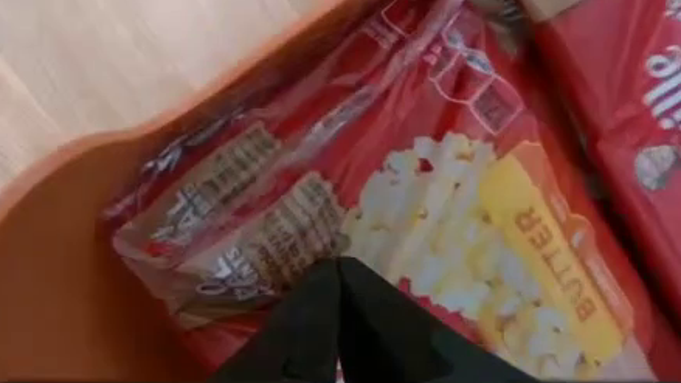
Is distance camera to pixel x=233, y=270 smaller than 4 cm?
nope
Depth comparison between pixel x=594, y=160 and pixel x=121, y=58: which is farther? Reply in plain English.
Pixel x=121, y=58 is deeper.
Looking at this photo, what's the depth of pixel x=455, y=110? Reply in plain English.
I'd say 12.0 cm.
Estimate the distance between the camera and pixel x=73, y=0. Reply in plain English.
I'd say 16.2 cm.
What's the as-the-crow-flies distance from pixel x=594, y=160 to pixel x=233, y=270? Reply in plain English.
They're about 8.9 cm apart.
Pixel x=646, y=109: more than 20 cm from the lens or not?
nope
Is pixel x=656, y=168 less than 20 cm out from the lens?
yep
How far off is pixel x=656, y=168 from pixel x=121, y=58? Reply in plain English.
They're about 16.1 cm apart.
